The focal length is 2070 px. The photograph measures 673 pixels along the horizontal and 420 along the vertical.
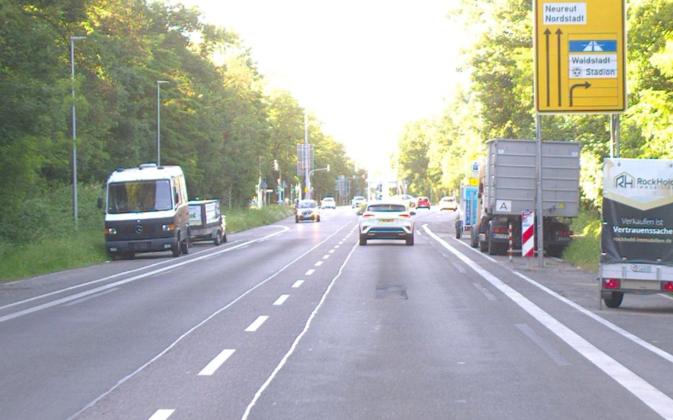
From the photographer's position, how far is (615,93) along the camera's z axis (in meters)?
46.9

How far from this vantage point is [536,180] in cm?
5601

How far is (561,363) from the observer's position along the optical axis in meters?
19.8

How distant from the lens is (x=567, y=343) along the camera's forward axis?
2258 centimetres

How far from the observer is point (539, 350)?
21565 mm

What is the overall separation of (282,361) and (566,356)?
9.44ft

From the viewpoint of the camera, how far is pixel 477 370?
752 inches

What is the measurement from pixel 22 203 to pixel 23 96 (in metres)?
11.3

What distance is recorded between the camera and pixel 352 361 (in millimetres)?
19750

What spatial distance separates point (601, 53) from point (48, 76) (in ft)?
82.0

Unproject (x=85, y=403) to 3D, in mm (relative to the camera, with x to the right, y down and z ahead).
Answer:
(-1911, 1469, 15875)

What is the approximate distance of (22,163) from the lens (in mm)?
74778

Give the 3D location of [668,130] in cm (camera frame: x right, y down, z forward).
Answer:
(1128, -268, 7024)

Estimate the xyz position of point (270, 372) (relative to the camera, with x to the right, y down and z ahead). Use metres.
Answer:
(-0.58, 1.44, 18.45)

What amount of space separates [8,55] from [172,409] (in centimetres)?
4884

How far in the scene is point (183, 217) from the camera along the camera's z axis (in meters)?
60.5
